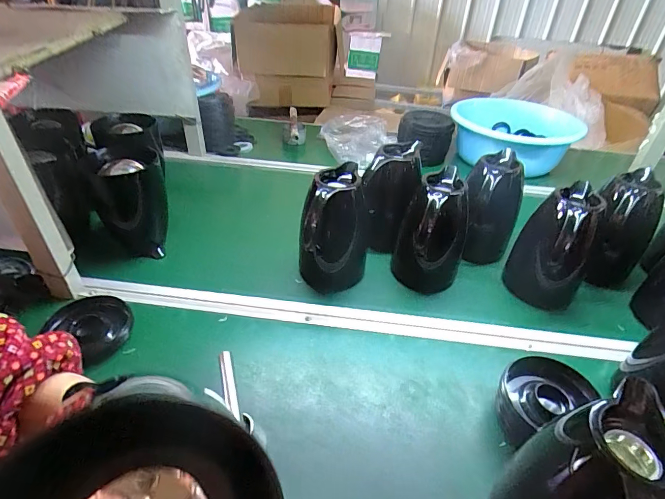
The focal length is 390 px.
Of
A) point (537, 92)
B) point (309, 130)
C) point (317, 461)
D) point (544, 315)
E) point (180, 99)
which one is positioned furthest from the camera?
point (537, 92)

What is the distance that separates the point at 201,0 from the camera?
1620 mm

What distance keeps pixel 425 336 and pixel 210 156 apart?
2.565ft

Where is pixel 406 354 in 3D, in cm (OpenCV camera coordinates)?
(11.7, 16.5, 61.0)

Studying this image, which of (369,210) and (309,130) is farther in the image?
(309,130)

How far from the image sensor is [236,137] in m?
1.179

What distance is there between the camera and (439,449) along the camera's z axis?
496mm

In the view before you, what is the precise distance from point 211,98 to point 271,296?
0.656 meters

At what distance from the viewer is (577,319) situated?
0.696 metres

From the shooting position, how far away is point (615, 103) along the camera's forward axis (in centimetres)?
230.4

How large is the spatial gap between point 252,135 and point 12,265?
0.708m

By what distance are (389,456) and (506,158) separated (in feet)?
1.921

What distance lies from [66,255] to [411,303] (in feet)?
1.915

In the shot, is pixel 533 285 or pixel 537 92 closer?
pixel 533 285

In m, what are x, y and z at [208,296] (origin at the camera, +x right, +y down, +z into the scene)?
(-0.217, 0.082, 0.675)

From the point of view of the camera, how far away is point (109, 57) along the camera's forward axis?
0.918 meters

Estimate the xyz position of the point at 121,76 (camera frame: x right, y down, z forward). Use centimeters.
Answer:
(-51.9, -42.5, 95.1)

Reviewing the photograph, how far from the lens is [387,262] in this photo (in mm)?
784

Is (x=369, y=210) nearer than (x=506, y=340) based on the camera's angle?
No

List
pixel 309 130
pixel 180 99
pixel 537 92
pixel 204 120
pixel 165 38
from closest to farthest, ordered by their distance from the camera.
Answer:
pixel 165 38 → pixel 180 99 → pixel 204 120 → pixel 309 130 → pixel 537 92

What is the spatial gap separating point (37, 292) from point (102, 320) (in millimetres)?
168

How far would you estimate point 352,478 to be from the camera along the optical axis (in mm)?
473

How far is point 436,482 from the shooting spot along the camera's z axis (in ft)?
1.538
